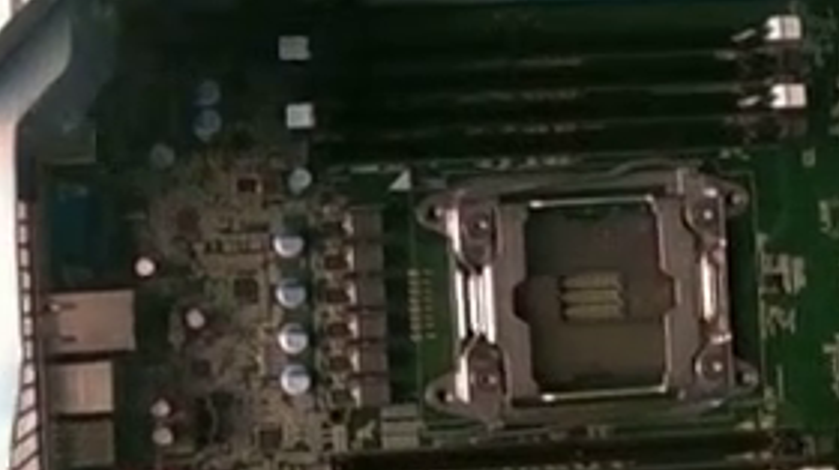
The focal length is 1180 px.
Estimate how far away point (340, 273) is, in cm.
36.2
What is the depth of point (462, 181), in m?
0.364
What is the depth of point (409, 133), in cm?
36.3
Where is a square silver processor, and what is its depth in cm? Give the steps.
Location: (591, 279)
Edge pixels: (457, 300), (727, 286)
Span in pixels = √((727 − 457)² + (300 − 286)²) = 270 px
Actual span ≈ 8.3 cm
Distance = focal length × actual span ÷ span in pixels = 1180 × 8.3 ÷ 270 = 36.3 cm
